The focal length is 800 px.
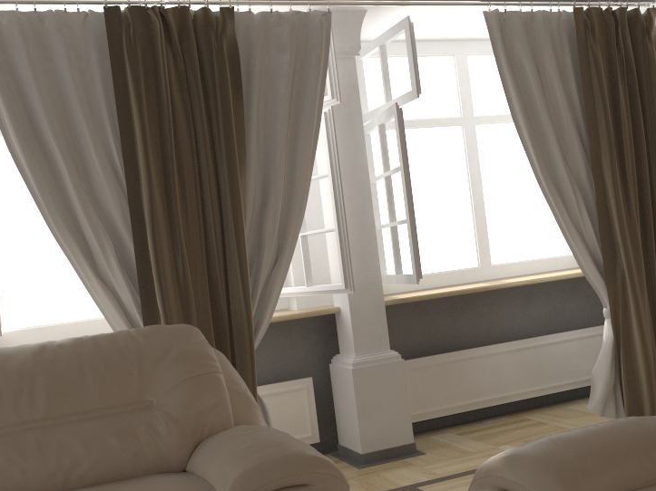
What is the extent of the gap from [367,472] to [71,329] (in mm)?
1643

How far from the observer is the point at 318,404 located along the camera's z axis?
439 cm

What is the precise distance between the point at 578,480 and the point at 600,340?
11.2ft

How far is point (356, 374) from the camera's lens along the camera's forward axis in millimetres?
4035

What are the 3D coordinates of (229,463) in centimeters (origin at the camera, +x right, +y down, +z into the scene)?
(-27, 60, 221)

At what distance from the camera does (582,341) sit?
494 centimetres

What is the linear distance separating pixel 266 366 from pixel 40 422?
6.34 feet

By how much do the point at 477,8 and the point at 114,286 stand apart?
2.46 m

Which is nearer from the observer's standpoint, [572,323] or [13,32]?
[13,32]

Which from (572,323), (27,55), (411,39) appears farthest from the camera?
(572,323)

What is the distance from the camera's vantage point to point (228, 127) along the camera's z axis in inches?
135

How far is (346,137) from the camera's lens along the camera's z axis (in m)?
4.15

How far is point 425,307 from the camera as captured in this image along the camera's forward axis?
467cm

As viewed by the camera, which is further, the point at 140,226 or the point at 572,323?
the point at 572,323

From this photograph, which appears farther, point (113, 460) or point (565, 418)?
point (565, 418)

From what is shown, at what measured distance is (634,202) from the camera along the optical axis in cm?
432

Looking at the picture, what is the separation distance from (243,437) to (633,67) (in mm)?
3098

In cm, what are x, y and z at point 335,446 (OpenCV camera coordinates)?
(4, 111, 441)

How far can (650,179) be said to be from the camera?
172 inches

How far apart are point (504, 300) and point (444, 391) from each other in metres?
0.72

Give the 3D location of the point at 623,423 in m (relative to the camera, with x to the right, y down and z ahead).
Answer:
(0.74, 0.44, 2.00)

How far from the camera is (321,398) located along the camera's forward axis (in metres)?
4.40

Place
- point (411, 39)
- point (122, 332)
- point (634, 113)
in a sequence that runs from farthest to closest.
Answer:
1. point (634, 113)
2. point (411, 39)
3. point (122, 332)
